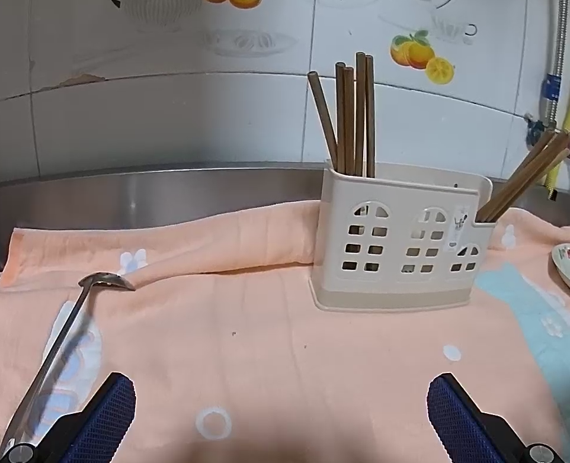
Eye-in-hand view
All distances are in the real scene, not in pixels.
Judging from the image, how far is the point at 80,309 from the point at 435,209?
approx. 33.6 cm

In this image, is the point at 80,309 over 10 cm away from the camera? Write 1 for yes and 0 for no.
1

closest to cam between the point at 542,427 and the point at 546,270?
the point at 542,427

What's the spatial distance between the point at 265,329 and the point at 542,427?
approx. 27.4 cm

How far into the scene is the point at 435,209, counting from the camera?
approx. 32.2 cm

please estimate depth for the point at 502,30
approx. 40.2 cm

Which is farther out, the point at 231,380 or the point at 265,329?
the point at 265,329

